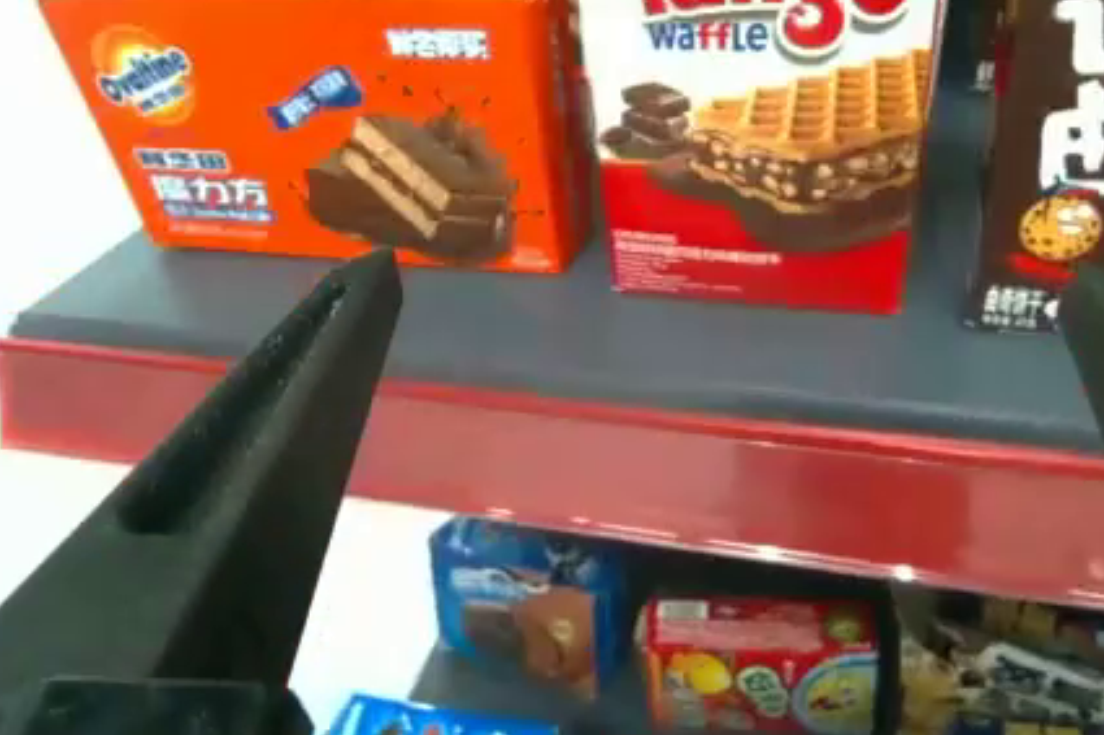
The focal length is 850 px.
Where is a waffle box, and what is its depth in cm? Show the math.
Location: (759, 79)
Opposite edges: (593, 85), (931, 85)
Apparent size = 931 − 593 = 338 px
True size ≈ 9.6 cm
Distance = focal length × true size / apparent size = 850 × 9.6 / 338 = 24.1 cm
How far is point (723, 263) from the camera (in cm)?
28.1
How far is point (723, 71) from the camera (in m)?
0.24
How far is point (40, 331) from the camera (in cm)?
31.3
